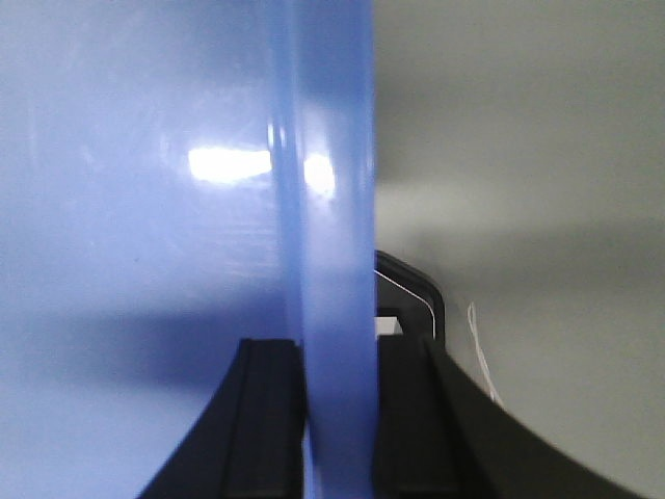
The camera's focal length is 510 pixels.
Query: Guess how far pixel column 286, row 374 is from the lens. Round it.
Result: About 9 cm.
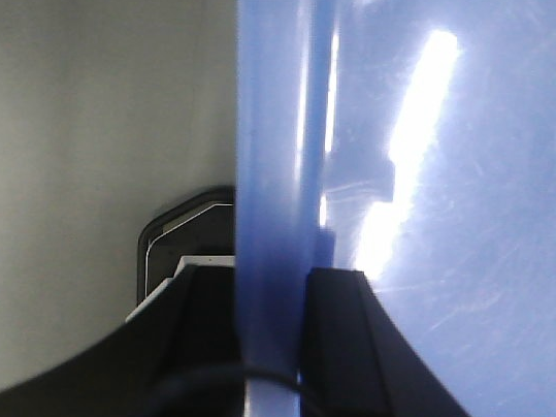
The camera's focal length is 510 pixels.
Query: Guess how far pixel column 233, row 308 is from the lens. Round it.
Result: About 10 cm.
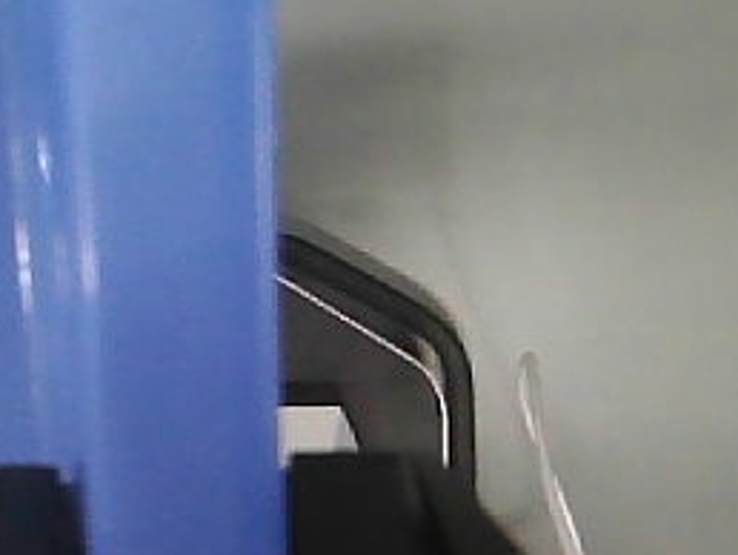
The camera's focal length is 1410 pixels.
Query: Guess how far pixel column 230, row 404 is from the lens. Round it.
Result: About 10 cm.
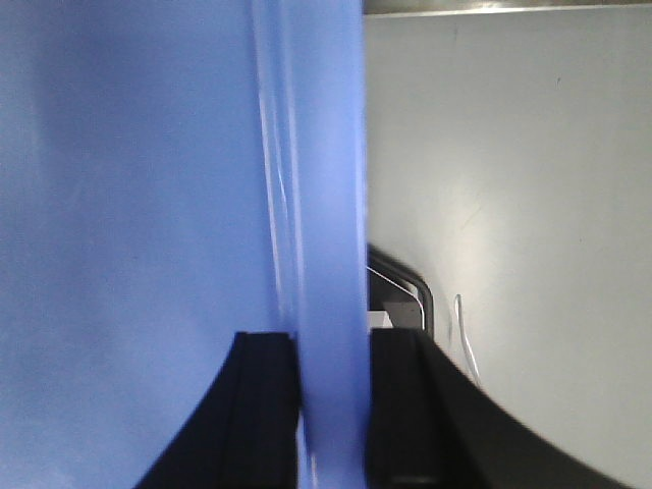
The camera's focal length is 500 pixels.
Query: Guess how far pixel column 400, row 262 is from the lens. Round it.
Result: About 124 cm.
